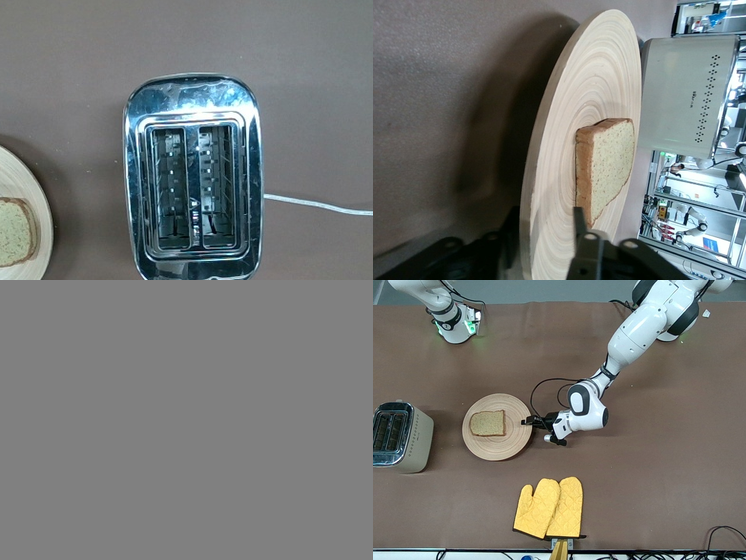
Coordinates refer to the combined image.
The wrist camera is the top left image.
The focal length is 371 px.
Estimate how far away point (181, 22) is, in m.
0.559
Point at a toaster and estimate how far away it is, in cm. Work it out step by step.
Location: (192, 184)
Endpoints: (125, 185), (263, 181)
Size in pixels = sqrt((263 - 125)**2 + (185 - 181)**2) = 138 px
Physical size ~ 15.5 cm
Depth = focal length * physical size / size in pixels = 371 * 15.5 / 138 = 41.7 cm
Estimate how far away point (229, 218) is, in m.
0.494
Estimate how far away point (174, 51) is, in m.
0.565
